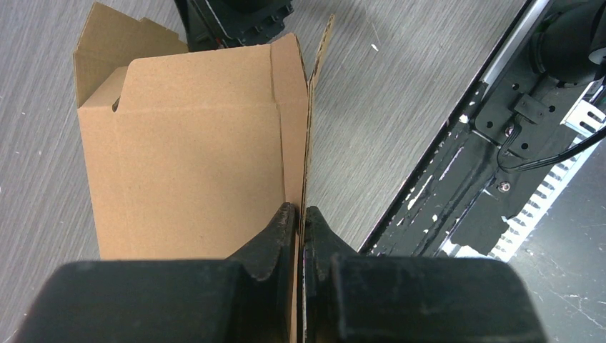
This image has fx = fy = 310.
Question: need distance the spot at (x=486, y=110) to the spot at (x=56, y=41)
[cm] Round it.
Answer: It's about 42 centimetres.

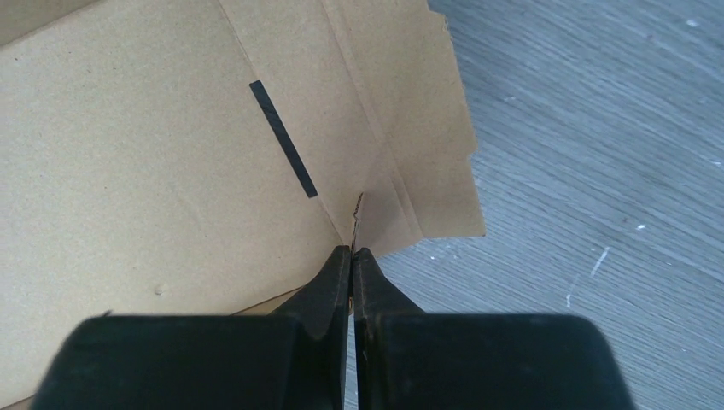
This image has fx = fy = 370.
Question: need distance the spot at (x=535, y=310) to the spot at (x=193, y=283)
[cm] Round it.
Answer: It's about 19 centimetres.

